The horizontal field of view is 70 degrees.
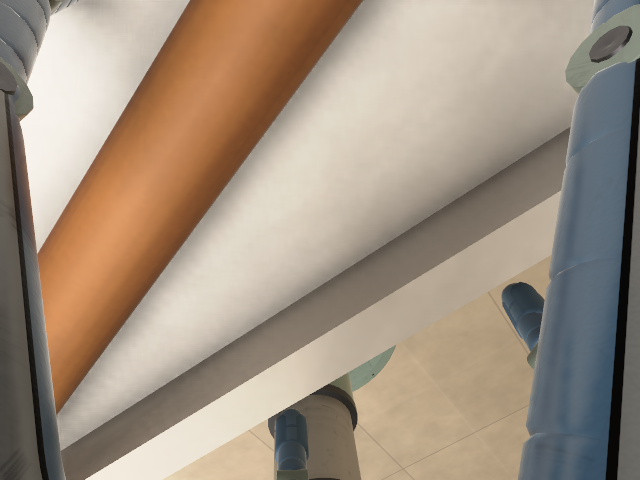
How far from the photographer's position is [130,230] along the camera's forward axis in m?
0.131

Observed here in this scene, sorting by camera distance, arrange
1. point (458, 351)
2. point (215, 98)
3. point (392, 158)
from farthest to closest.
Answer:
point (458, 351) → point (392, 158) → point (215, 98)

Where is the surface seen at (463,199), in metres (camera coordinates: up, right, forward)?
(0.015, 0.053, 0.170)

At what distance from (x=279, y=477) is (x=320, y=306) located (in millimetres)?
71

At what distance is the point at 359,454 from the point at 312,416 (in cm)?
100.9

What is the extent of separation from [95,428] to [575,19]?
25.4 centimetres

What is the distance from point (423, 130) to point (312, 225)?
53 millimetres

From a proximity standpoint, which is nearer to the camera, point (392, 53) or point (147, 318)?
point (392, 53)

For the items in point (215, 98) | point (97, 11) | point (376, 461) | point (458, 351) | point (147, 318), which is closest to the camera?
point (215, 98)

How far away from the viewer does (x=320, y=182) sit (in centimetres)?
16.6

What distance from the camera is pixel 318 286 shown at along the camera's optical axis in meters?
0.186

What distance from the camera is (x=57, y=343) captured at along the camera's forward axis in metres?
0.147

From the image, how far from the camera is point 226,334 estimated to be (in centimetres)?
19.4

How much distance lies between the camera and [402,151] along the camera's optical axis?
16.3cm

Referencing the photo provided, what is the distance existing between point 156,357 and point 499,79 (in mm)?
173

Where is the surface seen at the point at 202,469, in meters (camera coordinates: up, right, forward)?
(-0.807, -0.413, 1.612)

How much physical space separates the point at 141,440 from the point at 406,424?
5.092 feet

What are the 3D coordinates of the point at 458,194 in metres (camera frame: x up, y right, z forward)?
(0.017, 0.052, 0.172)

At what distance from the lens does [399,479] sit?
5.632ft

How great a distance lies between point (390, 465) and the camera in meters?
1.676

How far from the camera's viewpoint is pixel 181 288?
0.598 ft

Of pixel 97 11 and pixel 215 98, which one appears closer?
pixel 215 98
